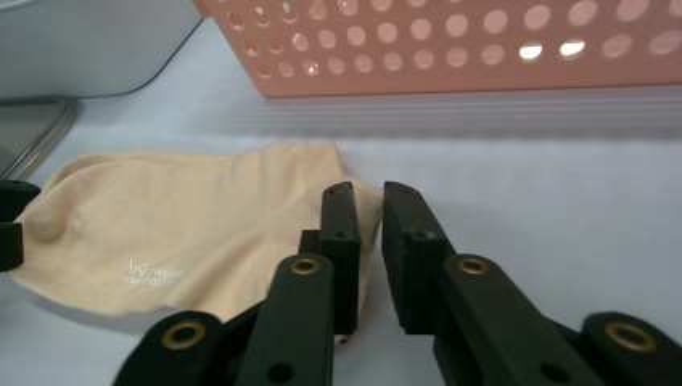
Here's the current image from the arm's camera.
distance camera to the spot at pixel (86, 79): 26.4 cm
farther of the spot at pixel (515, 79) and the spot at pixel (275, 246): the spot at pixel (515, 79)
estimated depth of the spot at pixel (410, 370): 11.0 cm
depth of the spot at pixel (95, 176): 19.0 cm
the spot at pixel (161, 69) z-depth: 28.5 cm
